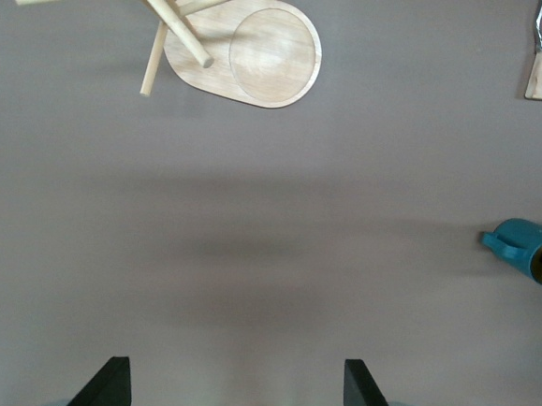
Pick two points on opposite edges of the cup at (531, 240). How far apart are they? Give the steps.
Actual span: about 7.7 cm
Opposite edges: (515, 267), (541, 225)
Span in the image = sqrt((541 - 515)^2 + (267 - 225)^2) = 49 px
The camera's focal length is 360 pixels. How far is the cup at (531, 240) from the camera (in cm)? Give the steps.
Distance = focal length * actual span / span in the image = 360 * 7.7 / 49 = 56.6 cm
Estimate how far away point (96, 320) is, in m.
0.628
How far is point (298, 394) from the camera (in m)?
0.693
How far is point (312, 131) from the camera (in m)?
0.538
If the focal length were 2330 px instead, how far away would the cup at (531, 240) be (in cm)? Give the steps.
Distance = focal length * actual span / span in the image = 2330 * 7.7 / 49 = 366.1 cm
